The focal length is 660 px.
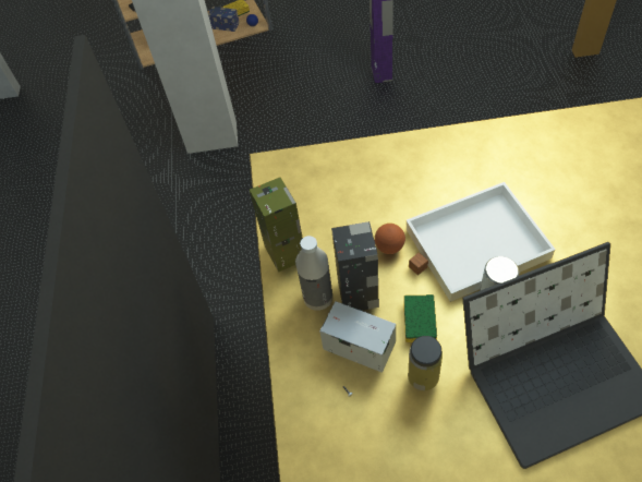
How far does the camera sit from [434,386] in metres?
1.24

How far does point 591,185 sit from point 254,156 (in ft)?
2.63

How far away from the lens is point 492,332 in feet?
3.96

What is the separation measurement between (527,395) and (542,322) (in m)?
0.14

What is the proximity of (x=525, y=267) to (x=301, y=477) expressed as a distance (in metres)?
0.62

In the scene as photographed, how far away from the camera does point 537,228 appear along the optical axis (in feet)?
4.57

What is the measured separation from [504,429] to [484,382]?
0.307ft

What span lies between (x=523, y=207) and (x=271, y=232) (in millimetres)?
557

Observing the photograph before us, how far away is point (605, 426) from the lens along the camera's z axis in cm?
116.1

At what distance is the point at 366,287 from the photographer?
50.50 inches

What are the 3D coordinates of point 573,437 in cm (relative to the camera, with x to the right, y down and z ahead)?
(45.2, 35.2, 115.6)

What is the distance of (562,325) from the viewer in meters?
1.26

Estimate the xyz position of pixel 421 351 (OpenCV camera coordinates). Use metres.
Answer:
(0.177, 0.195, 1.161)

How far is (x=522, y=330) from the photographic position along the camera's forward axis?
1232 mm

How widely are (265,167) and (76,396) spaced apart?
75.3 centimetres

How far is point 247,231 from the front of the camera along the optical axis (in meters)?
2.46

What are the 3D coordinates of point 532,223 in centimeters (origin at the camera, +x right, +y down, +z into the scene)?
(45.7, -3.9, 140.1)

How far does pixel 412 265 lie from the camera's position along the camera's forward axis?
1.38 meters
